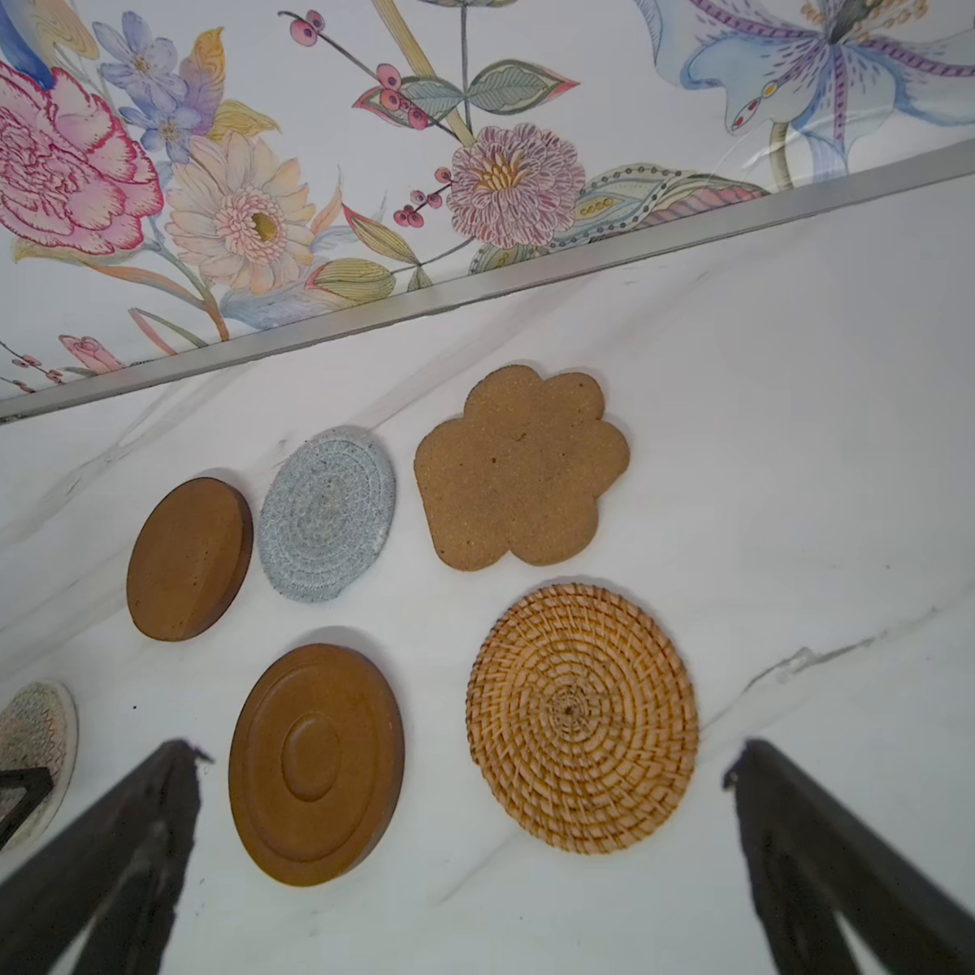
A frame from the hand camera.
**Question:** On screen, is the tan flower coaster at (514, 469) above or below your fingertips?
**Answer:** Above.

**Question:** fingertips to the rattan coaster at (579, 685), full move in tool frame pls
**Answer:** 53 mm right, 111 mm down and 124 mm forward.

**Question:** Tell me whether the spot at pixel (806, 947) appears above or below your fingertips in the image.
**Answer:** Below.

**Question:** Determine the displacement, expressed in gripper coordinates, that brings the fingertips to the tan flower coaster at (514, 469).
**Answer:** 27 mm right, 50 mm down and 213 mm forward.

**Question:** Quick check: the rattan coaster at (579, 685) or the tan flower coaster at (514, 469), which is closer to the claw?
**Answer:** The rattan coaster.

